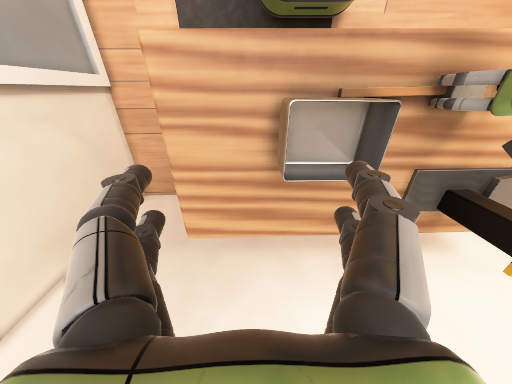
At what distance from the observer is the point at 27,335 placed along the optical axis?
585 mm

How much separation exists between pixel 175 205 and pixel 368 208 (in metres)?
1.308

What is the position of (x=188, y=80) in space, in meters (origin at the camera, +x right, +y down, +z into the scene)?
(-0.125, -0.207, 0.342)

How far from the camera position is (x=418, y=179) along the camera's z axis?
1.453ft

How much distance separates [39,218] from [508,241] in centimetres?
132.1

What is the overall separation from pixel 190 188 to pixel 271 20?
96.5 centimetres

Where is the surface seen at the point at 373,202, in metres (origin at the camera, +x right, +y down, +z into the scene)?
(0.049, 0.004, 0.076)

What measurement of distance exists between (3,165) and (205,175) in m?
0.704

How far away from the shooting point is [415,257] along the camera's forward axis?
0.172 feet

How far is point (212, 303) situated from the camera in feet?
2.197

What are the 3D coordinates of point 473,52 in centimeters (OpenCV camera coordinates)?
(39.4, -25.2, 33.4)

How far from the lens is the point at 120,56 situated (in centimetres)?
96.2

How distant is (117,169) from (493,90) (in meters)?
1.477

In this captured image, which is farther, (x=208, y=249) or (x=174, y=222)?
(x=174, y=222)

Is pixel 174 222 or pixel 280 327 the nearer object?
pixel 280 327

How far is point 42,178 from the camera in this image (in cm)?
69.7

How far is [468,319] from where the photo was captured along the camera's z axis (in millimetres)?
618

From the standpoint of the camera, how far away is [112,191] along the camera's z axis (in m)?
0.086

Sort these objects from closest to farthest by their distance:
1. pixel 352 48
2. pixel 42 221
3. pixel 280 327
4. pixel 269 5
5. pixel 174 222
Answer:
pixel 352 48 < pixel 280 327 < pixel 42 221 < pixel 269 5 < pixel 174 222

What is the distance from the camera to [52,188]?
28.77 inches

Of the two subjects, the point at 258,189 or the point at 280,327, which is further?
the point at 280,327

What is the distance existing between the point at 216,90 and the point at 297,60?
157 millimetres

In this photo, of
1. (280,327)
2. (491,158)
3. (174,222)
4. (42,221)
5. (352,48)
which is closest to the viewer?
(352,48)
